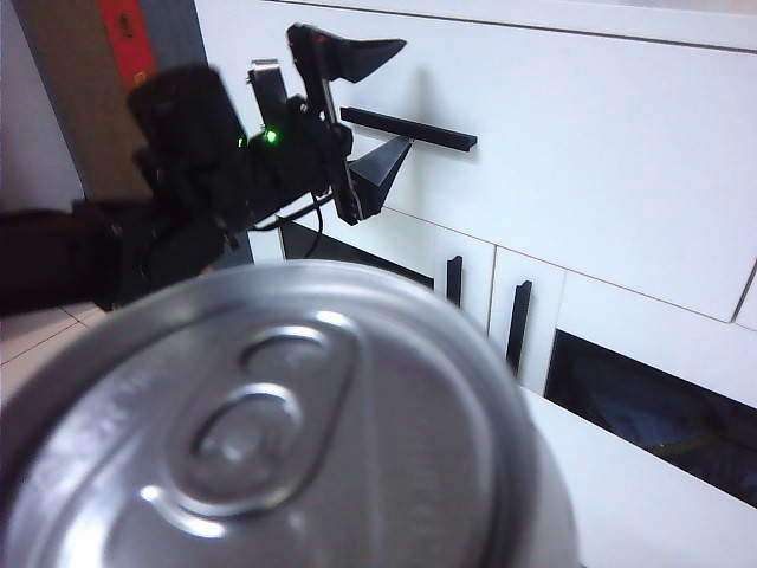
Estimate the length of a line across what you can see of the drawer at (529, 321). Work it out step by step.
Physical span ≈ 6.9 cm
Opposite edges: (490, 315), (554, 326)
Span in pixels = √((554 − 490)² + (326 − 315)²) = 65 px
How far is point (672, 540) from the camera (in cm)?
39.9
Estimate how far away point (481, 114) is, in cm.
46.0
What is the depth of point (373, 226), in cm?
62.2
